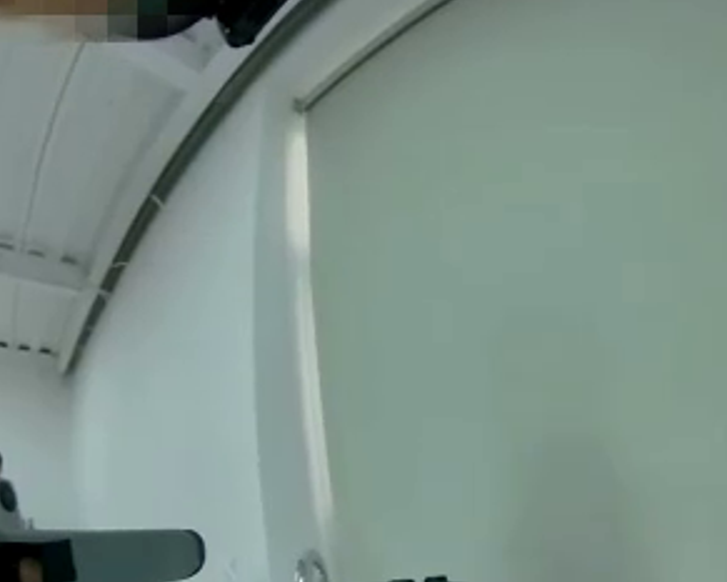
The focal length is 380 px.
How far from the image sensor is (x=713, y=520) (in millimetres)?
327

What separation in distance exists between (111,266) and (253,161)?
66.54 inches

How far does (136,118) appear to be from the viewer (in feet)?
5.747

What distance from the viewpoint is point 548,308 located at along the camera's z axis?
62.2 cm

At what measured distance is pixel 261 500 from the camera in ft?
2.380

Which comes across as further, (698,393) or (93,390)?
(93,390)

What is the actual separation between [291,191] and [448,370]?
82.7 cm

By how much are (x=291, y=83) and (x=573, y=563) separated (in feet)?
5.609

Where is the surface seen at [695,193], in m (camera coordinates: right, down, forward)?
(0.542, -0.197, 0.504)

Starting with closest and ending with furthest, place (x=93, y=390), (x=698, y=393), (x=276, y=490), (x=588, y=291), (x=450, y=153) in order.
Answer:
(x=698, y=393) → (x=588, y=291) → (x=276, y=490) → (x=450, y=153) → (x=93, y=390)

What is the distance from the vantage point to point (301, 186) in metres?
1.299

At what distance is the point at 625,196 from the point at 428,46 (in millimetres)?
839

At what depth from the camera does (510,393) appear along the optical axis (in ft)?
2.020

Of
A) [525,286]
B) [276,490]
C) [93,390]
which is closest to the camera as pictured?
[525,286]

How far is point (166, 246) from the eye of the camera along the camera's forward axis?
169.0cm

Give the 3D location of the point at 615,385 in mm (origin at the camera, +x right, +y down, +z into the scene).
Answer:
(396, 135, 500)

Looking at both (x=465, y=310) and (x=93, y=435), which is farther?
(x=93, y=435)

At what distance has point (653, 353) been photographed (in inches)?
18.79

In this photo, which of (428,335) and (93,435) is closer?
(428,335)

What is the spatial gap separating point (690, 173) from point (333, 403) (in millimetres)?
895

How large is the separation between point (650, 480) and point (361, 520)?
604mm

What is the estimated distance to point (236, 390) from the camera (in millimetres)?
906

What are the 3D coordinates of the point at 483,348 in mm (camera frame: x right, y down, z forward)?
(226, 104, 684)
